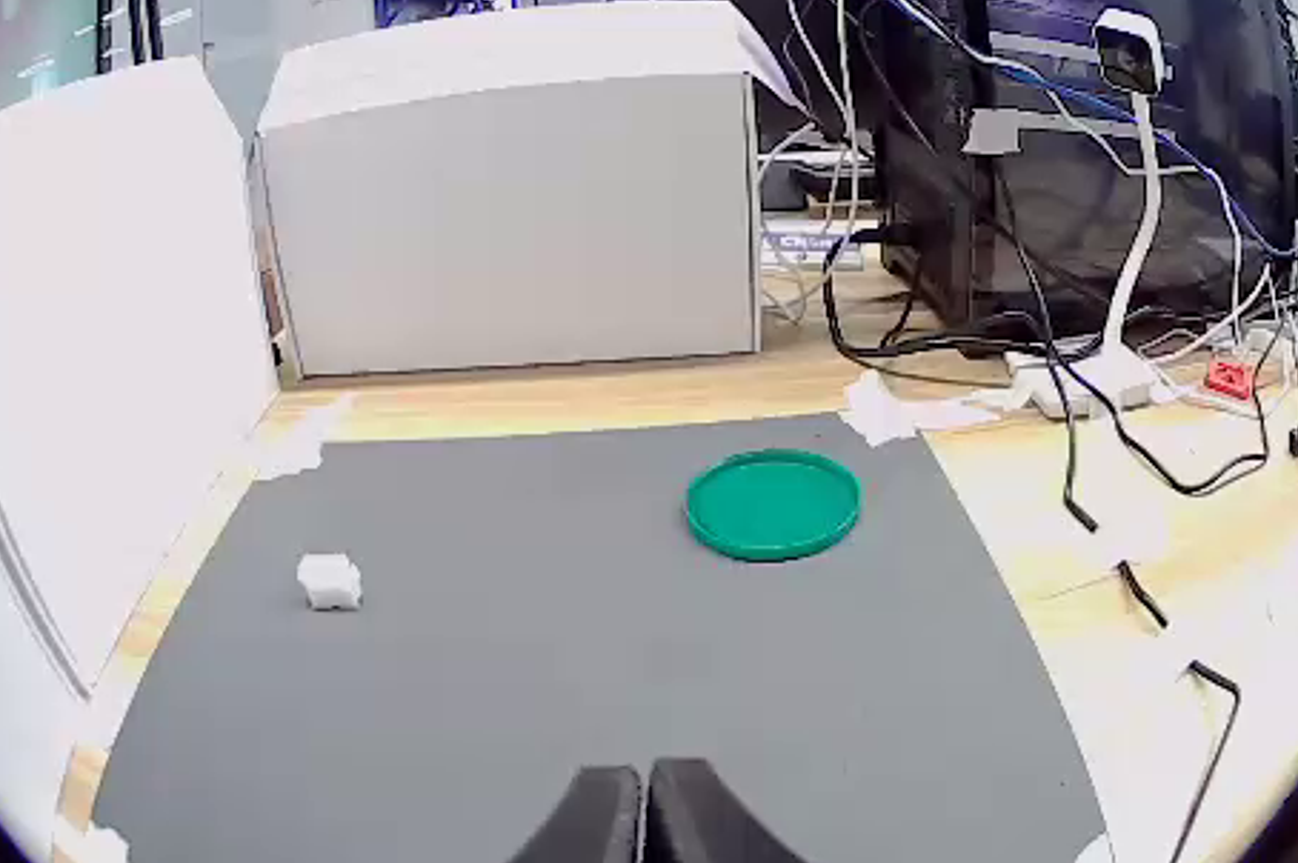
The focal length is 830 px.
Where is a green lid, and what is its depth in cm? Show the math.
Location: (770, 504)
Opposite edges: (687, 504), (859, 504)
Apparent size = 859 - 687 = 172 px
Real size ~ 8.4 cm
Distance from the camera = focal length * real size / apparent size = 830 * 8.4 / 172 = 40.5 cm
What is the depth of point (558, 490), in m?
0.418
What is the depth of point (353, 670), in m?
0.290
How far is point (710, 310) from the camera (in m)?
0.546
